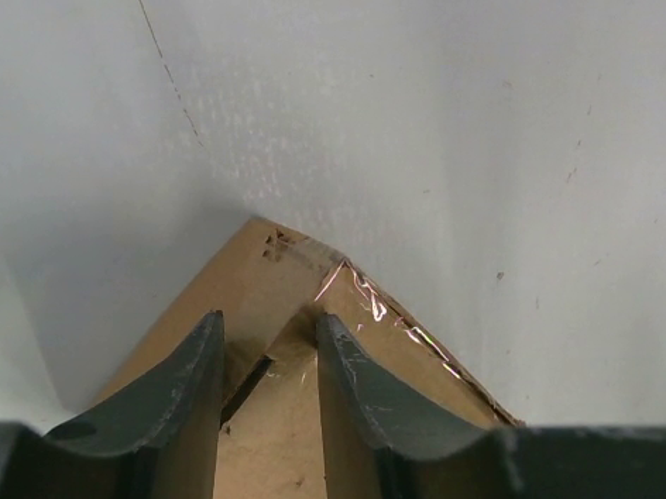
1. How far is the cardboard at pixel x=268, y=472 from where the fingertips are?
approx 4.5 centimetres
